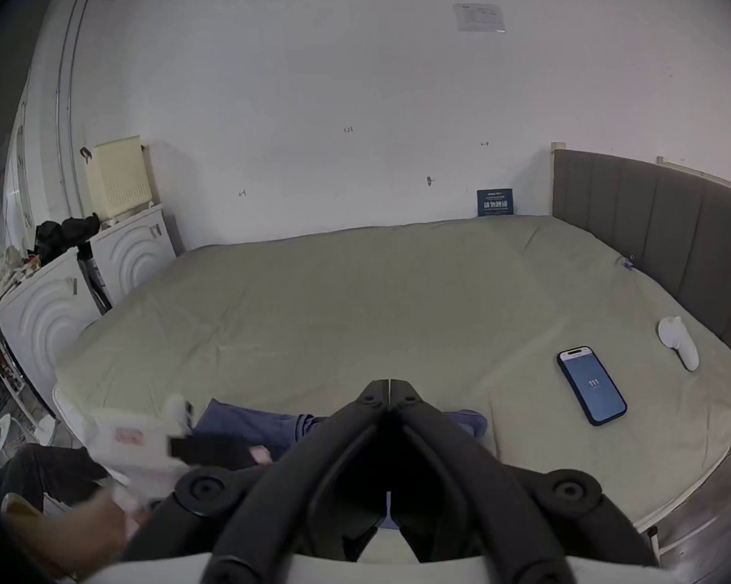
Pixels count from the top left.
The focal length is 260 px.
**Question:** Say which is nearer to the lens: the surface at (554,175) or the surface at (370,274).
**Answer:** surface at (370,274)

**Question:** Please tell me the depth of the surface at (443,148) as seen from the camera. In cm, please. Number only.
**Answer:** 102.6

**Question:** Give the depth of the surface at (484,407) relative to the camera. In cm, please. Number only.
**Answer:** 34.0

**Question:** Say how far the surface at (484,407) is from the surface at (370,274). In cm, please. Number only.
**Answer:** 50.2

